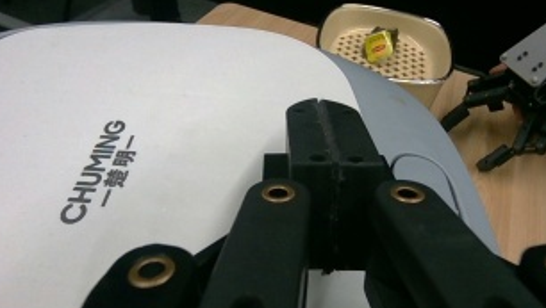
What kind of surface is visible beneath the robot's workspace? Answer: A light wooden tabletop
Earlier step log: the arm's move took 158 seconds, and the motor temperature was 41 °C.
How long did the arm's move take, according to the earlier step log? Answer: The arm's move took 158 seconds.
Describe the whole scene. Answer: A black gripper with brass-coloured rings at its joints is above a white surface with grey edges and the printed word CHUMING. Beyond it, a beige basket with a perforated bottom holds a small yellow item. Part of another black robotic gripper is at the right, over a light wooden table.
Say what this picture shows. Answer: A black gripper reaches over a large white and grey object, with a beige basket holding a small yellow item beyond it.
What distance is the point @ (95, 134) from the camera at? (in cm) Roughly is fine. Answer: About 11 centimeters.
